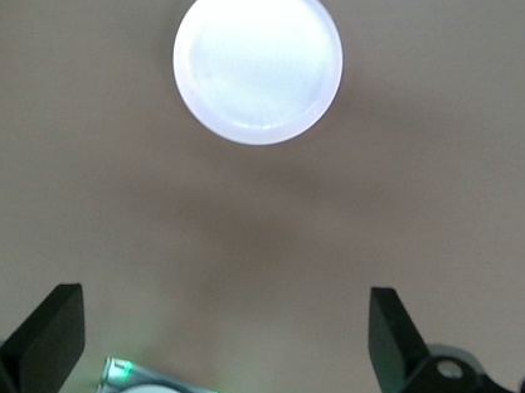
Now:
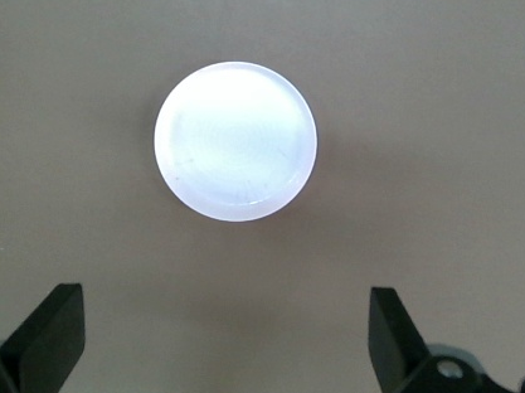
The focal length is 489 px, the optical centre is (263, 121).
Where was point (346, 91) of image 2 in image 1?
[381, 25]
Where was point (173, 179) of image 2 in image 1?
[188, 92]
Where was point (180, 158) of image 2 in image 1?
[198, 71]
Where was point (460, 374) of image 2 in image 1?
on the gripper
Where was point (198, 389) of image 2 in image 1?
[189, 297]
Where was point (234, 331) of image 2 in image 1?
[231, 249]
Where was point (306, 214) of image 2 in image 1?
[319, 147]
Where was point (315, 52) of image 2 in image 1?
out of view
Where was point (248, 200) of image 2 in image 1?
[262, 124]
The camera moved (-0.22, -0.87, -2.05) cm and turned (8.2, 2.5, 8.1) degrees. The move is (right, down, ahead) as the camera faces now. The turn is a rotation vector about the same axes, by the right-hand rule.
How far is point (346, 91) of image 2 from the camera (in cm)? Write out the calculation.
Same point in image 1: (381, 25)
Lens distortion: small
Without the rotation = (381, 25) rotated by (-8.2, -2.5, -8.1) degrees = (347, 83)
Shift in y = 83 - 91 = -8 px, too small to triangulate
Estimated depth ≈ 56.2 cm
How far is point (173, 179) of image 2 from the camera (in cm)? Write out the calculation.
Same point in image 1: (188, 92)
Lens distortion: small
Without the rotation = (188, 92) rotated by (-8.2, -2.5, -8.1) degrees = (167, 174)
Shift in x = 167 - 173 = -6 px, too small to triangulate
Estimated depth ≈ 56.8 cm
